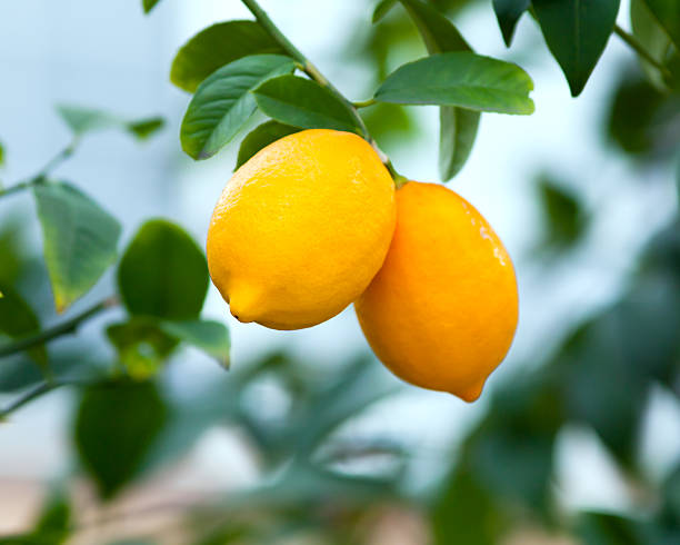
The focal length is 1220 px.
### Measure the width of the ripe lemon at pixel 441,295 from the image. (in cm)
Best guess: 5.7 centimetres.

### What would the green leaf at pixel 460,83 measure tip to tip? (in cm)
It measures roughly 5.0 centimetres.

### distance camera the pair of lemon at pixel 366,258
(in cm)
Maybe 40.3 centimetres.

